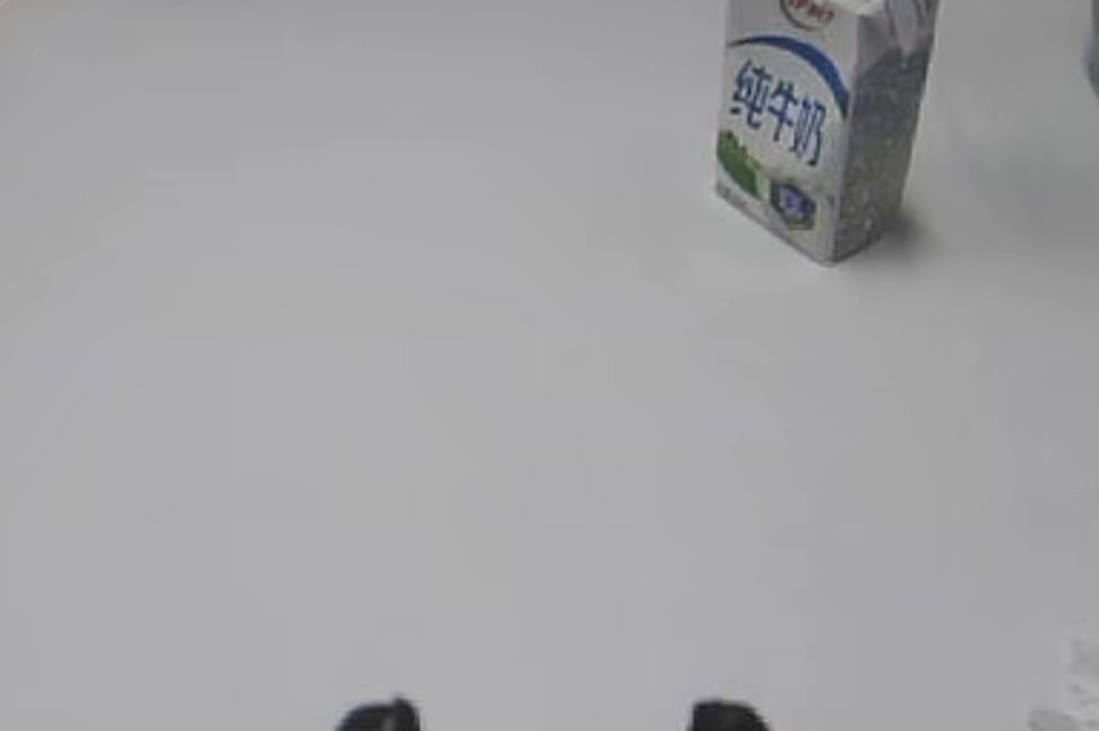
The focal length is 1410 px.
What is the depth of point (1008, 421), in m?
0.461
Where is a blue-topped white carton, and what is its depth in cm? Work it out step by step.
Pixel: (832, 18)
Edge pixels: (727, 71), (921, 97)
Size in the image = sqrt((921 - 727)^2 + (97 - 71)^2) = 196 px
Actual size: about 6.8 cm
Distance = focal length * actual size / size in the image = 1410 * 6.8 / 196 = 48.9 cm
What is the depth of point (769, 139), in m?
0.505
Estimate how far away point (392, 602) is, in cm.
42.7
